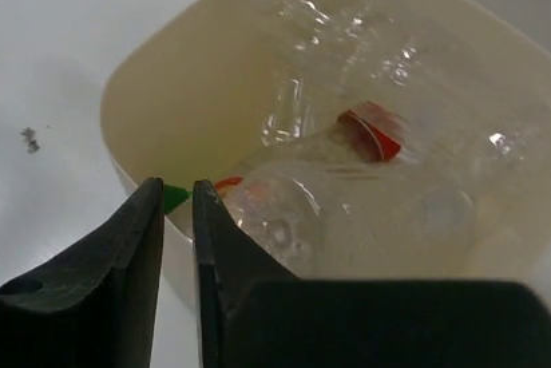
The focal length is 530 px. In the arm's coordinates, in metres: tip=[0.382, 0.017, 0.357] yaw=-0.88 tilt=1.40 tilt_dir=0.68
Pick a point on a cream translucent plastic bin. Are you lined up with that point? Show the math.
Cream translucent plastic bin: at (122, 94)
Going straight down, the gripper lands at: (180, 350)
Gap right in the picture ≈ -0.030 m
Gap up in the picture ≈ 0.091 m
Picture right, in the arm's axes = (cos(yaw), sin(yaw)) = (cos(-0.88), sin(-0.88)) = (0.637, -0.771)
Picture up, in the arm's axes = (-sin(yaw), cos(yaw)) = (0.771, 0.637)
Move = gap right × picture right + gap up × picture up = -0.030 × (0.637, -0.771) + 0.091 × (0.771, 0.637) = (0.051, 0.081) m
Target = tip + move = (0.382, 0.017) + (0.051, 0.081) = (0.433, 0.098) m
Length of the move = √(0.051² + 0.081²) = 0.096 m
Lined up (within 0.02 m)? 0.096 ≥ 0.02, so no
